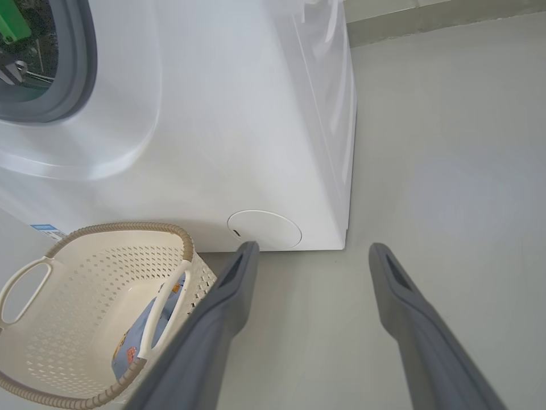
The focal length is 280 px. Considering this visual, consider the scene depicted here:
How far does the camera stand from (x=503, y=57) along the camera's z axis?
556 millimetres

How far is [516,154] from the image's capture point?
409 millimetres

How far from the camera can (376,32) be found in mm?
766

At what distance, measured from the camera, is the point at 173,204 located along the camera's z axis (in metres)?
0.391

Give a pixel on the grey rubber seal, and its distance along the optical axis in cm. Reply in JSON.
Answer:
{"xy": [81, 73], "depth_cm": 27.5}

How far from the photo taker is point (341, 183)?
1.240 ft

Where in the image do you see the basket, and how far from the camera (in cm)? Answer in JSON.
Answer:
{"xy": [112, 226], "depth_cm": 44.7}

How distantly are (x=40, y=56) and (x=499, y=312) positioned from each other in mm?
798

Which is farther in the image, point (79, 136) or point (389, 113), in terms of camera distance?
point (389, 113)

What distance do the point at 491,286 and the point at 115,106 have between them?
481mm

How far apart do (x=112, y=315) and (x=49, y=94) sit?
39.3cm

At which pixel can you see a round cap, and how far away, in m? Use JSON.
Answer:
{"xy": [264, 228], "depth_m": 0.398}

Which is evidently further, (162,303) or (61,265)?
(61,265)

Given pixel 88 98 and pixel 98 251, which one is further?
pixel 98 251

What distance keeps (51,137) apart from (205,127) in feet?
0.763

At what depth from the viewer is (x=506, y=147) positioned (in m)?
0.424

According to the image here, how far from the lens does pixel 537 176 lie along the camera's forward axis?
373 millimetres

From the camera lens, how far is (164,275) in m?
0.528

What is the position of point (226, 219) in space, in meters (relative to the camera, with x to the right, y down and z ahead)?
(-0.064, 0.020, 0.397)

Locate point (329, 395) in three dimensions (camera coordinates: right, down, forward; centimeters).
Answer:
(6.6, 22.5, 31.8)

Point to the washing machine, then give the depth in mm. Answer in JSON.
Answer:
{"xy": [226, 114], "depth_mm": 252}
